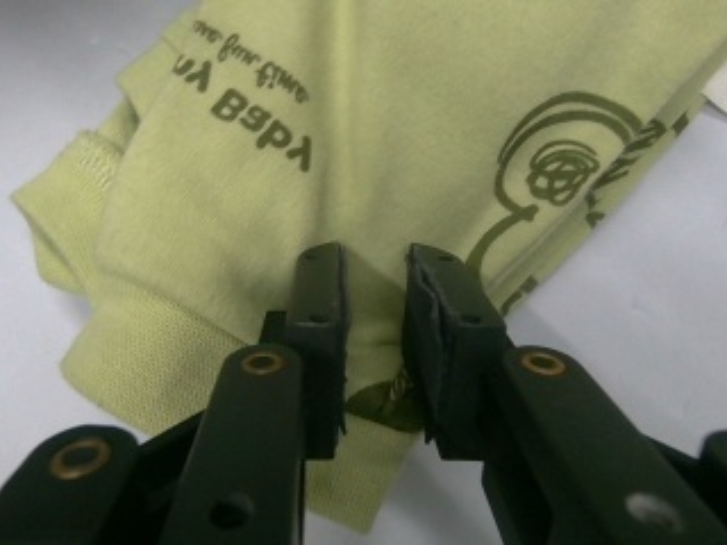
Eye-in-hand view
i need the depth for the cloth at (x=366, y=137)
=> About 4 inches
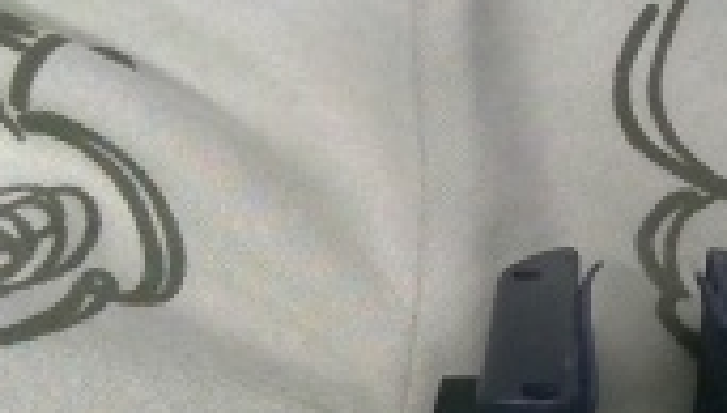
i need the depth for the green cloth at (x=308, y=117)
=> About 5 inches
